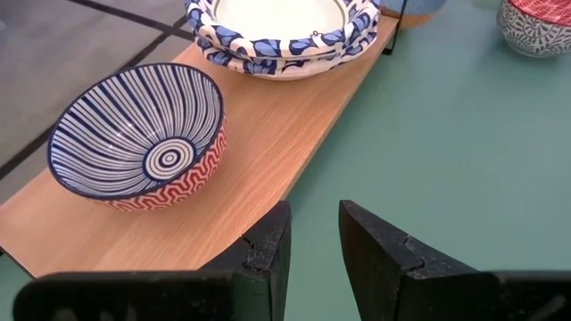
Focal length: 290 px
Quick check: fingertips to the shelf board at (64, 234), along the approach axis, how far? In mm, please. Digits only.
94

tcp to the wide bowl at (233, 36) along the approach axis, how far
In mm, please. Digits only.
152

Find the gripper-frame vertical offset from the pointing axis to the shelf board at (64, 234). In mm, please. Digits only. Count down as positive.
74

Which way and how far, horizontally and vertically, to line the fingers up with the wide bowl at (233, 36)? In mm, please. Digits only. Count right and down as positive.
[-54, -72]

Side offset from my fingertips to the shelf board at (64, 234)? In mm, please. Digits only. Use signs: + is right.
-185

